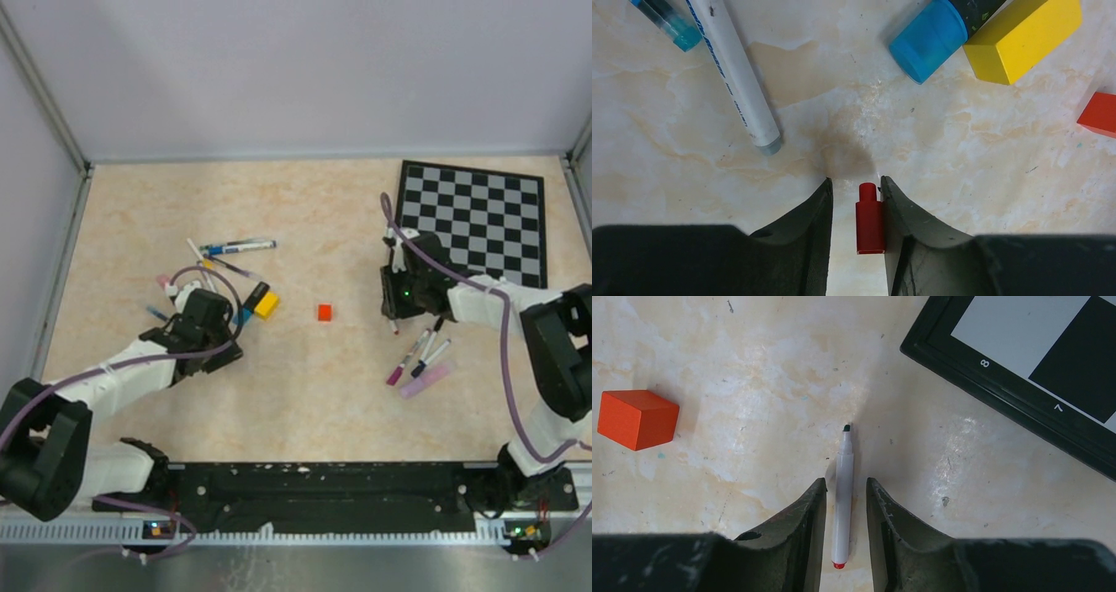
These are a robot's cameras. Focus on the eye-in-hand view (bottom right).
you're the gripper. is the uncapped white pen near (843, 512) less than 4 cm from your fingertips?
yes

